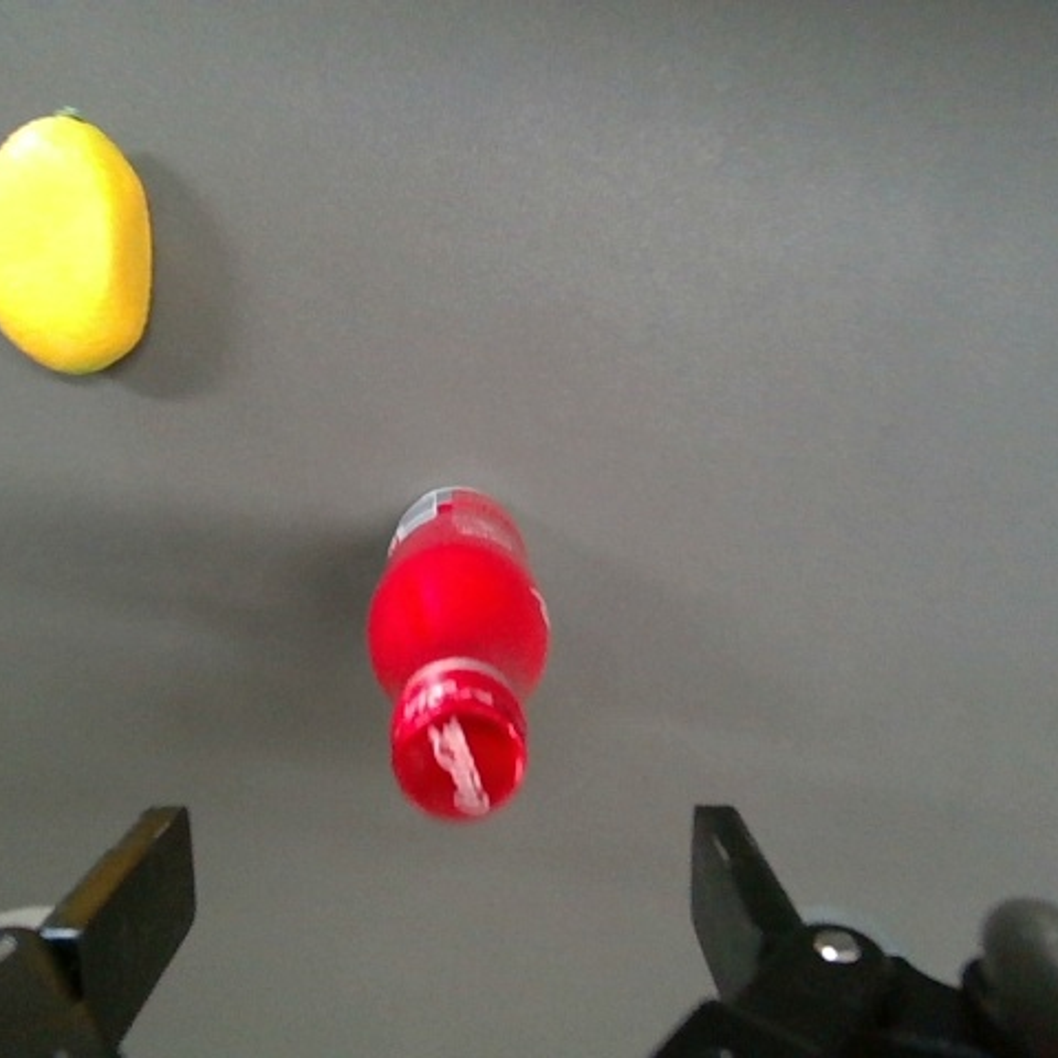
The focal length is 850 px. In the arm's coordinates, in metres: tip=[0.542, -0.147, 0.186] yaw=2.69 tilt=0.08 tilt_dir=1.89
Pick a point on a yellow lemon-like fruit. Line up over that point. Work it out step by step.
Yellow lemon-like fruit: pixel (65, 241)
Going straight down, the gripper lands at: (433, 791)
Gap right in the picture ≈ -0.114 m
Gap up in the picture ≈ 0.125 m
Picture right, in the arm's axes = (cos(yaw), sin(yaw)) = (cos(2.69), sin(2.69)) = (-0.900, 0.436)
Picture up, in the arm's axes = (-sin(yaw), cos(yaw)) = (-0.436, -0.900)
Move = gap right × picture right + gap up × picture up = -0.114 × (-0.900, 0.436) + 0.125 × (-0.436, -0.900) = (0.048, -0.162) m
New position = tip + move = (0.542, -0.147) + (0.048, -0.162) = (0.590, -0.309) m
Distance to move = √(0.048² + (-0.162)²) = 0.169 m
Lined up before the move (within 0.02 m)? 0.169 ≥ 0.02, so no
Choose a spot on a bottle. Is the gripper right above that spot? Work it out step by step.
Bottle: pixel (457, 646)
Going straight down, the gripper lands at: (433, 791)
Gap right in the picture ≈ 0.006 m
Gap up in the picture ≈ 0.018 m
Picture right, in the arm's axes = (cos(yaw), sin(yaw)) = (cos(2.69), sin(2.69)) = (-0.900, 0.436)
Picture up, in the arm's axes = (-sin(yaw), cos(yaw)) = (-0.436, -0.900)
Move = gap right × picture right + gap up × picture up = 0.006 × (-0.900, 0.436) + 0.018 × (-0.436, -0.900) = (-0.013, -0.014) m
New position = tip + move = (0.542, -0.147) + (-0.013, -0.014) = (0.529, -0.161) m
Distance to move = √((-0.013)² + (-0.014)²) = 0.019 m
Lined up (within 0.02 m)? 0.019 < 0.02, so yes
